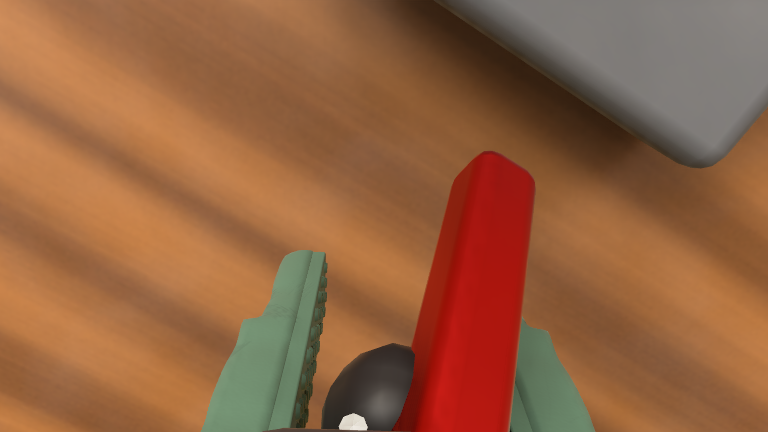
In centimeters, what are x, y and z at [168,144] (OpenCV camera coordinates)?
(-6.9, -2.3, 19.9)

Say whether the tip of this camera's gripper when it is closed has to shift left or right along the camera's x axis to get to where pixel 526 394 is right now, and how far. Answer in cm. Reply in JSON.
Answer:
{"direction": "right", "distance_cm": 2.3}

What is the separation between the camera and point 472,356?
0.09 metres

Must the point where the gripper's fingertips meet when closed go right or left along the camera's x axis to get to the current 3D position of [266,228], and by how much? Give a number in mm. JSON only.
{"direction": "left", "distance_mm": 41}

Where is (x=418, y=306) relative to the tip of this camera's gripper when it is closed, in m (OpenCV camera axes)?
(0.010, 0.014, 0.053)

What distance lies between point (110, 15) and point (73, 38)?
0.045 ft

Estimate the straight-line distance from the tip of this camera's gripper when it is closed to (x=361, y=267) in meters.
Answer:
0.05

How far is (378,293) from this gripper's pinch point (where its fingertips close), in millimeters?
52

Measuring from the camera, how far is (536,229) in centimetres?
21.0

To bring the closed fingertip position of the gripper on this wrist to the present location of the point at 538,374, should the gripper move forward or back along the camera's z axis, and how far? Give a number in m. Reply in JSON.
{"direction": "back", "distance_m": 0.055}

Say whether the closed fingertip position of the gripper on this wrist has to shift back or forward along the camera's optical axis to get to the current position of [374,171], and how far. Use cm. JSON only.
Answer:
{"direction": "forward", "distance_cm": 3.5}

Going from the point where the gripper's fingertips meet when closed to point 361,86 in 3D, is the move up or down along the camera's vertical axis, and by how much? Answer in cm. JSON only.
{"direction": "up", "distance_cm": 5.8}

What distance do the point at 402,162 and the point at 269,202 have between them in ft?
0.15

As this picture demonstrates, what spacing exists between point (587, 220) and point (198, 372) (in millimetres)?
149

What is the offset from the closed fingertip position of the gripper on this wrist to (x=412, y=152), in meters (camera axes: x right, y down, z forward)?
(0.007, -0.038, 0.033)

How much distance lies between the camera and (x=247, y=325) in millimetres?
125

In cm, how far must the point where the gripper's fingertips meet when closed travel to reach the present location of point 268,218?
5.9

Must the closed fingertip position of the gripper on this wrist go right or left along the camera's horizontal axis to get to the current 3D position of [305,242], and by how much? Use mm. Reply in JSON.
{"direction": "left", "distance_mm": 28}

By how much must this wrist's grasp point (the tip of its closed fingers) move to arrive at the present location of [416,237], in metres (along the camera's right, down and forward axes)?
(0.009, -0.011, 0.043)

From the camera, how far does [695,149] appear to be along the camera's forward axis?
15.6 cm
